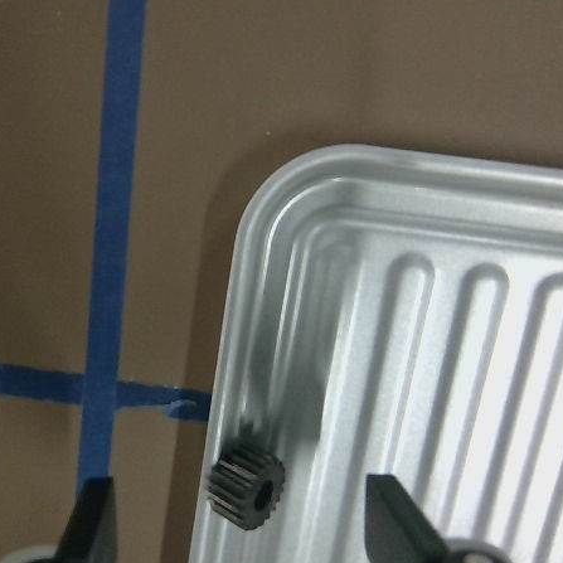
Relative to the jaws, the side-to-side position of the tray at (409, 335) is 49 mm right.
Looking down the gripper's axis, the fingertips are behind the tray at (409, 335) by 11 mm.
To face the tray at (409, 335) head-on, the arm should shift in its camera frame up.
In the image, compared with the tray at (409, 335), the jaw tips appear lower.
